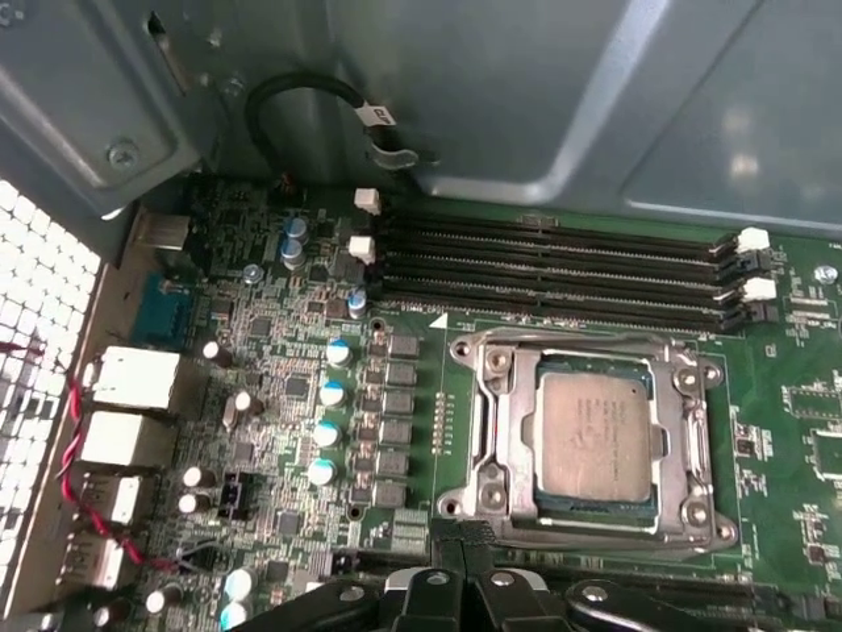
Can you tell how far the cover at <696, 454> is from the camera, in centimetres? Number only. 17.9
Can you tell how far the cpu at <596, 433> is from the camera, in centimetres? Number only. 17.9
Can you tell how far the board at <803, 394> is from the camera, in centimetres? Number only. 19.5
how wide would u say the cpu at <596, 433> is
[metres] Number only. 0.041
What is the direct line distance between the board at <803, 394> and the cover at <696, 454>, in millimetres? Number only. 54
